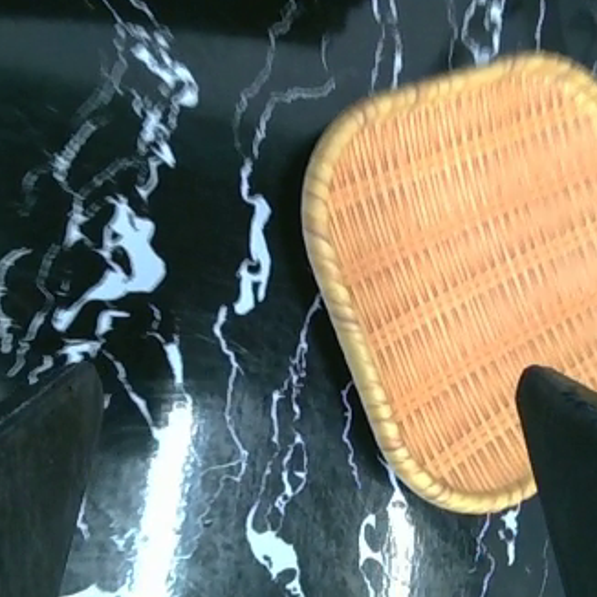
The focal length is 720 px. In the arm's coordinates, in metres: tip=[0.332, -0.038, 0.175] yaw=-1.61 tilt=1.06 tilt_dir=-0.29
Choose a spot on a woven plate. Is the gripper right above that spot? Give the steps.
Woven plate: pixel (488, 237)
Spot straight below the gripper: (161, 388)
Offset right in the image ≈ 0.156 m
Offset up in the image ≈ 0.076 m
Image right, in the arm's axes = (cos(yaw), sin(yaw)) = (cos(-1.61), sin(-1.61)) = (-0.039, -0.999)
Image up, in the arm's axes = (-sin(yaw), cos(yaw)) = (0.999, -0.039)
Move = offset right · image right + offset up · image up = 0.156 · (-0.039, -0.999) + 0.076 · (0.999, -0.039) = (0.070, -0.159) m
Goal = tip + move = (0.332, -0.038) + (0.070, -0.159) = (0.402, -0.197) m
Length of the move = √(0.070² + (-0.159)²) = 0.174 m
Lined up (within 0.02 m)? 0.174 ≥ 0.02, so no
